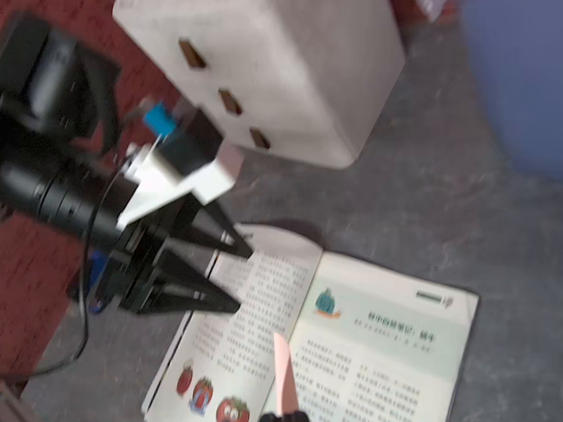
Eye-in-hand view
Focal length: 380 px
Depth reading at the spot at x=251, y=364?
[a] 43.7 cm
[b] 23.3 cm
a
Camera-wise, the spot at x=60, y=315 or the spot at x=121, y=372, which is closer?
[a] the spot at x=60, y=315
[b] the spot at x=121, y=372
b
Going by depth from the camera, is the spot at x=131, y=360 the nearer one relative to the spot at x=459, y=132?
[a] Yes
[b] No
b
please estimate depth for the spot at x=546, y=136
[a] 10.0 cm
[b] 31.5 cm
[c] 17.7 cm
b
